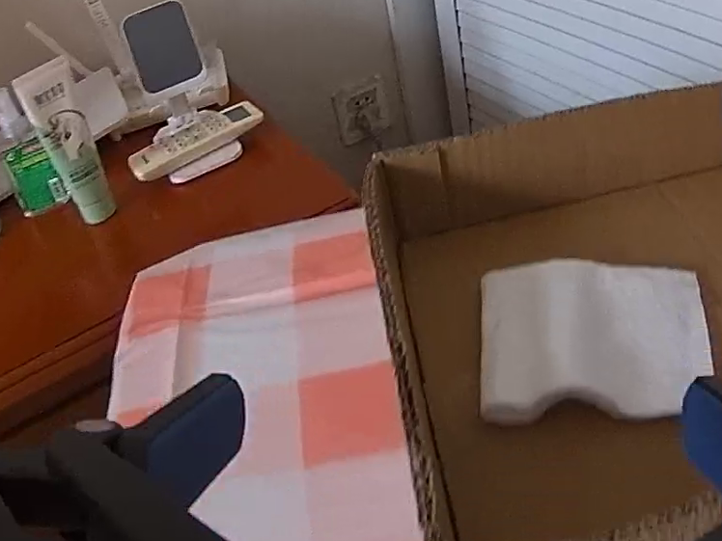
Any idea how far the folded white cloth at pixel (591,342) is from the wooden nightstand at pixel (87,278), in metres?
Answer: 0.431 m
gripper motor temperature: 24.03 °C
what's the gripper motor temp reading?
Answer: 24.03 °C
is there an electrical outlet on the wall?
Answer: Yes, there's an outlet on the wall near the back.
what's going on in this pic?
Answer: A gripper is over a checkered cloth and an open cardboard box with a folded white item inside, next to a reddish-brown wooden surface holding a remote and some toiletries.
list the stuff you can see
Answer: cardboard box, folded white item, checkered cloth, remote, tubes, wall outlet, gripper
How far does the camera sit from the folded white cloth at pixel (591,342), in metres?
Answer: 0.320 m
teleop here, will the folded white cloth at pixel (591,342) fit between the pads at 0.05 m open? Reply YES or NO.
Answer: NO
